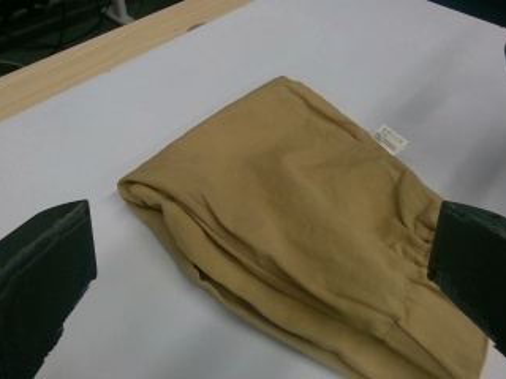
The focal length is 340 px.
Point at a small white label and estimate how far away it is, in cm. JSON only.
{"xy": [389, 139], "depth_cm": 26.2}
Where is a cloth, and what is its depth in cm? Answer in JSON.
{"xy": [290, 215], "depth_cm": 21.5}
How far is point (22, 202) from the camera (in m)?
0.242
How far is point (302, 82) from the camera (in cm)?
33.6
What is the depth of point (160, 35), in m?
0.419
